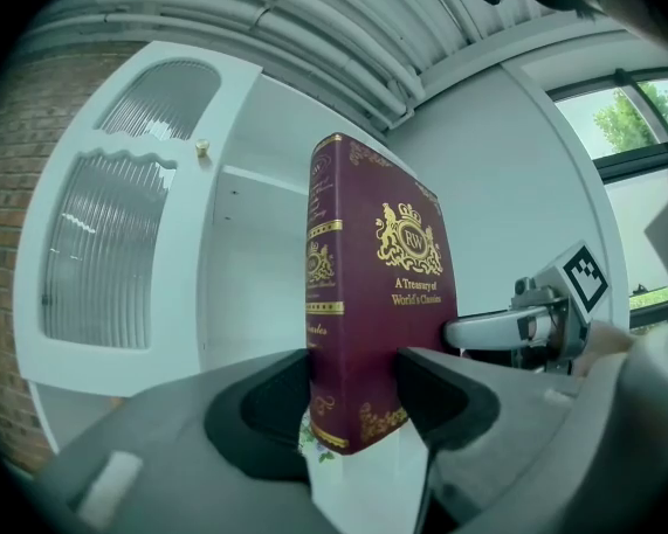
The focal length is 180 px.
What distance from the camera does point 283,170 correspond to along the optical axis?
550 millimetres

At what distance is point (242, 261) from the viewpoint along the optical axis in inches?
17.85

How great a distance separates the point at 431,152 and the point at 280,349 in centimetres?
131.8

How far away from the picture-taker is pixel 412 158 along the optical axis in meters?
1.01

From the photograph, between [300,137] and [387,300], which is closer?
[387,300]

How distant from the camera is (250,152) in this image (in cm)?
48.3

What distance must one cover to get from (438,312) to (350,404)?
0.11m

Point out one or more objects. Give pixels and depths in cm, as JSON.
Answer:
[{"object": "book", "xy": [372, 290], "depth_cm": 11.3}]

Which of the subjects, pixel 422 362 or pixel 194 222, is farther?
pixel 194 222

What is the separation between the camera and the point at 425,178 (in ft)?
3.10

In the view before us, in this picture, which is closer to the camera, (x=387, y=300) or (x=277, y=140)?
(x=387, y=300)

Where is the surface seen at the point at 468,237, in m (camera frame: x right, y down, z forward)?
(0.691, -0.149, 0.754)

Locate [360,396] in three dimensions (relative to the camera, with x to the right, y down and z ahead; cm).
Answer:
(1.6, 8.4, 9.8)

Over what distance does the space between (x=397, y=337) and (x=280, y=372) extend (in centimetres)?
7.8

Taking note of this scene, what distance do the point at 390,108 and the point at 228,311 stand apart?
52.28 inches

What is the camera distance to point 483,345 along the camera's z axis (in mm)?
113

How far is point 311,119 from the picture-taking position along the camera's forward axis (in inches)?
16.83

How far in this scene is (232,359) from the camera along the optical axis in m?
0.39
